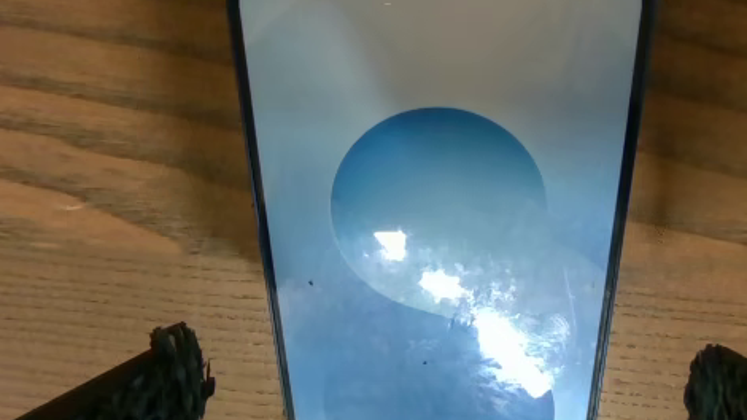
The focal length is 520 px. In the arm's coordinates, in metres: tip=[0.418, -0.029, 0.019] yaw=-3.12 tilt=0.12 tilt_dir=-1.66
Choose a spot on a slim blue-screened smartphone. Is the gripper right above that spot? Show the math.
Slim blue-screened smartphone: pixel (439, 226)
Going straight down, the gripper lands at: (440, 316)
Offset right in the picture ≈ -0.001 m
Offset up in the picture ≈ 0.022 m
Picture right, in the arm's axes = (cos(yaw), sin(yaw)) = (cos(-3.12), sin(-3.12)) = (-1.000, -0.022)
Picture up, in the arm's axes = (-sin(yaw), cos(yaw)) = (0.022, -1.000)
Move = offset right · picture right + offset up · picture up = -0.001 · (-1.000, -0.022) + 0.022 · (0.022, -1.000) = (0.001, -0.022) m
New position = tip + move = (0.418, -0.029) + (0.001, -0.022) = (0.419, -0.051) m
Distance to move = √(0.001² + (-0.022)²) = 0.022 m
Lined up (within 0.02 m)? 0.022 ≥ 0.02, so no
